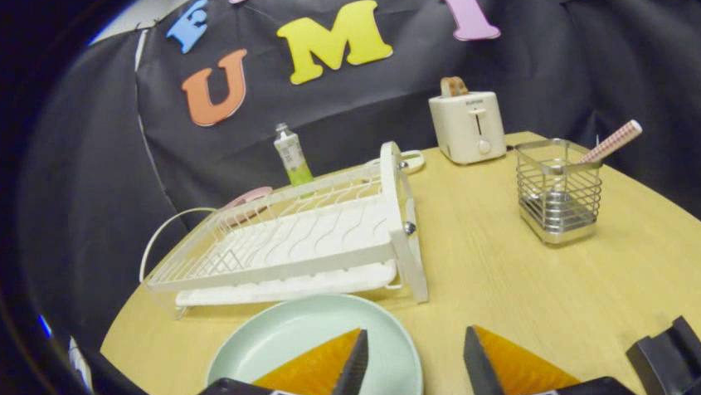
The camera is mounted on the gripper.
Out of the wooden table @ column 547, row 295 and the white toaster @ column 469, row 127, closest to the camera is the wooden table.
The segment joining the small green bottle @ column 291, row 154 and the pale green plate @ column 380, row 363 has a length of 59 cm.
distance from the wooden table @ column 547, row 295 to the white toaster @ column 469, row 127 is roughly 41 cm
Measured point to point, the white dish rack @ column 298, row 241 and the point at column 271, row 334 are 19 cm apart.
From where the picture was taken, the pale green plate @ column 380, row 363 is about 16 cm away.
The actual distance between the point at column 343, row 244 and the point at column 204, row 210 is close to 91 cm.
